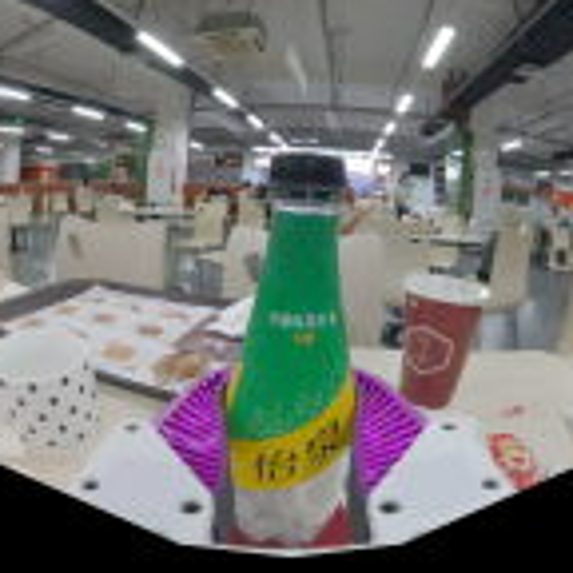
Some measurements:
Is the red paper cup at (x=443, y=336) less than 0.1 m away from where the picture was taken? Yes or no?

No

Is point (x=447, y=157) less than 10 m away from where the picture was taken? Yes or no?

Yes

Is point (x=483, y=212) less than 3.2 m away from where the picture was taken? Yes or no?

No

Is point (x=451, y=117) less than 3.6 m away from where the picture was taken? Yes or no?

No

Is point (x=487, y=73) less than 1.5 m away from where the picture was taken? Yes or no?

No

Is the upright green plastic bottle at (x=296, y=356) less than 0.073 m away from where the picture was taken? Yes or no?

No

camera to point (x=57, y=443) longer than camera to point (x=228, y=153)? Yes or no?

No

